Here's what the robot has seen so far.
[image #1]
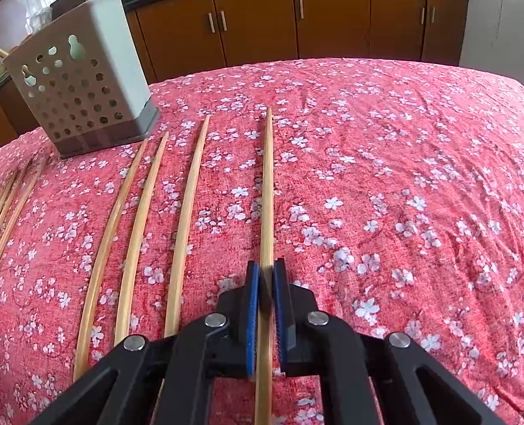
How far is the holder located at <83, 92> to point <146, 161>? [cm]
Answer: Approx. 9 centimetres.
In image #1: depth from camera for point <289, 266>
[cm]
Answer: Approx. 13 centimetres.
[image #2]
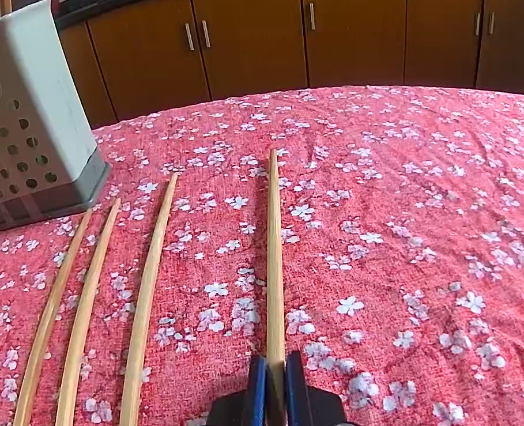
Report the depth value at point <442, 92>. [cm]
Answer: Approx. 33 centimetres.
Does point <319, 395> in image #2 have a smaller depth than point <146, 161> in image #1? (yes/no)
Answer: Yes.
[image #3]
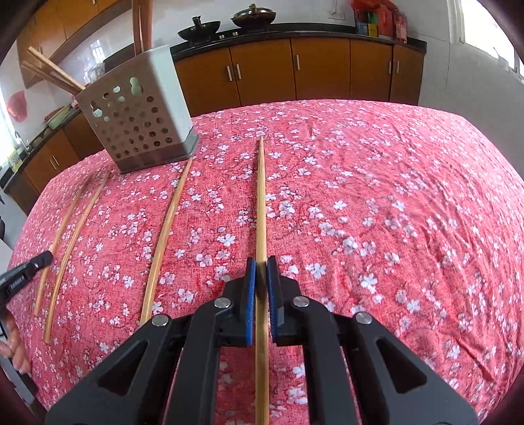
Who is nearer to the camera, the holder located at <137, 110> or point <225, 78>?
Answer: The holder located at <137, 110>.
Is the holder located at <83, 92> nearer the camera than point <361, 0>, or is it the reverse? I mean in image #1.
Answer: The holder located at <83, 92>.
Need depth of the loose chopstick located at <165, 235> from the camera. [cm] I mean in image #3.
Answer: Approx. 16 centimetres.
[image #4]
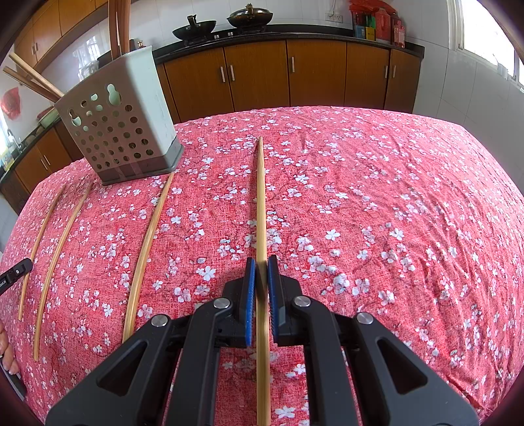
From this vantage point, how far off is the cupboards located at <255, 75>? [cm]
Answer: Approx. 107 centimetres.
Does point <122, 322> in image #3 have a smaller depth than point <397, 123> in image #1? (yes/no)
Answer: Yes.
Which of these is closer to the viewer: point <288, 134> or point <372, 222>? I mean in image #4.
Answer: Point <372, 222>.
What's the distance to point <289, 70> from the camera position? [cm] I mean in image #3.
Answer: Approx. 107 centimetres.
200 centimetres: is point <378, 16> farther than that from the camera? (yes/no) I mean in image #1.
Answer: No.
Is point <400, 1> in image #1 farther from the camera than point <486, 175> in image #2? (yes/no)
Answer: Yes.
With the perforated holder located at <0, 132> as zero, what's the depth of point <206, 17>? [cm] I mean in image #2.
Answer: Approx. 96 centimetres.
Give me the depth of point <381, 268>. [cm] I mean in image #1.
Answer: Approx. 13 centimetres.
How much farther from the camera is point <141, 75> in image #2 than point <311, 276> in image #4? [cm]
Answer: 111 centimetres.
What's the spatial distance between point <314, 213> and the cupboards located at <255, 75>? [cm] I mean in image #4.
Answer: Approx. 126 centimetres.
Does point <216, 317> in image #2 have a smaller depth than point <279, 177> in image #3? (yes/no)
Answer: Yes.
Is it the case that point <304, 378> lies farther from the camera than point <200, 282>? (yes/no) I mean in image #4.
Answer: No.
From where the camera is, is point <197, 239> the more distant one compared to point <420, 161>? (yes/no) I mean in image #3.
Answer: No.
